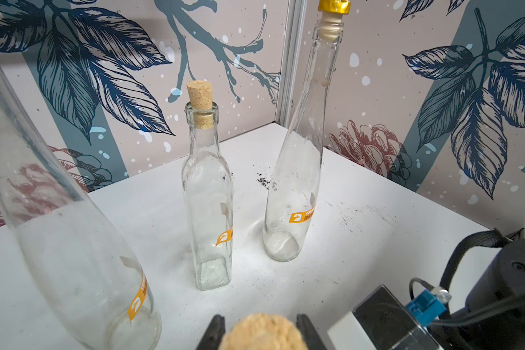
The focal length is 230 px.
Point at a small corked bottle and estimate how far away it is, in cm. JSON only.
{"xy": [208, 187], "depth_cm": 23.6}
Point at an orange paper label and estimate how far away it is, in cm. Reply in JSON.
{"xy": [139, 300], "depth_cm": 22.3}
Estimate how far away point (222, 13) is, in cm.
55.5
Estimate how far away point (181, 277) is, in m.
0.36
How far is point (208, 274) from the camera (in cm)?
32.1
